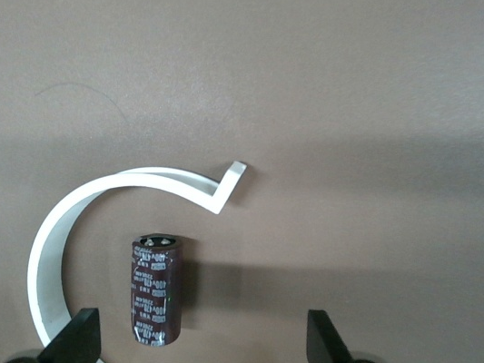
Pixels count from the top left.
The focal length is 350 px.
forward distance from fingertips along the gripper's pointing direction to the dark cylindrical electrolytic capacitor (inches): 1.4
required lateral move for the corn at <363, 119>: no corn in view
